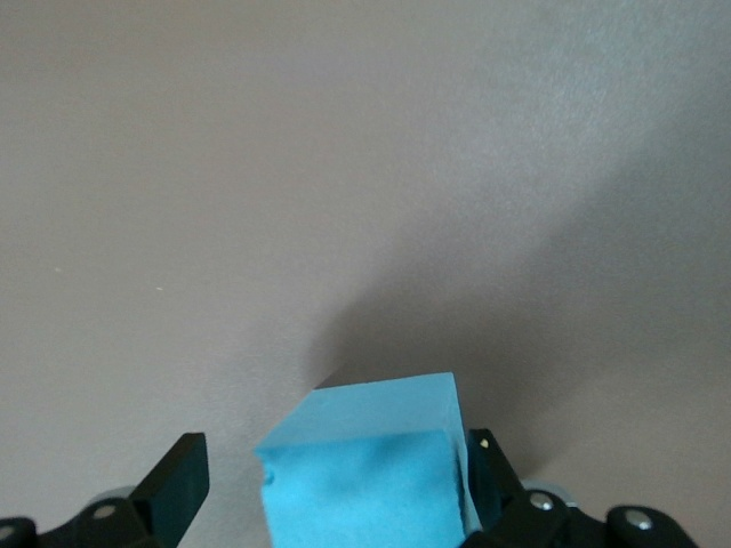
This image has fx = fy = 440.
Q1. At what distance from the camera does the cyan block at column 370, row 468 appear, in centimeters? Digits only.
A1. 12.7

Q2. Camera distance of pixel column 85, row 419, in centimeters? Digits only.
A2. 21.9

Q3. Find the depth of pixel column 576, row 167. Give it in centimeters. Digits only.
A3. 16.5

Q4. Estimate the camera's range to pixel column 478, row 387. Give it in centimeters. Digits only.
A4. 17.8

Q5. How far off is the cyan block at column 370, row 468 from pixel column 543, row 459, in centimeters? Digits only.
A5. 8.5

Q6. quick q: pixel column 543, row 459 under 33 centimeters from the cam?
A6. Yes

